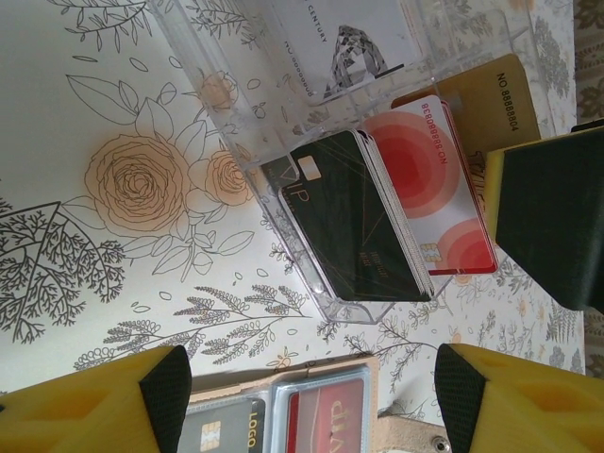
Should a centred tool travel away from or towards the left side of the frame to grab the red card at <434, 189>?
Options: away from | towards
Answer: away from
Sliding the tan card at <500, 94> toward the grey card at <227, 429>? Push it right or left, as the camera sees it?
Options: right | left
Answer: left
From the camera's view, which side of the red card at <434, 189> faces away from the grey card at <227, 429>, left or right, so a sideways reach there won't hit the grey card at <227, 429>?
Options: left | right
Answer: right
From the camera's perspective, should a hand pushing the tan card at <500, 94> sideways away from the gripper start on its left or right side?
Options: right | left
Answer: left
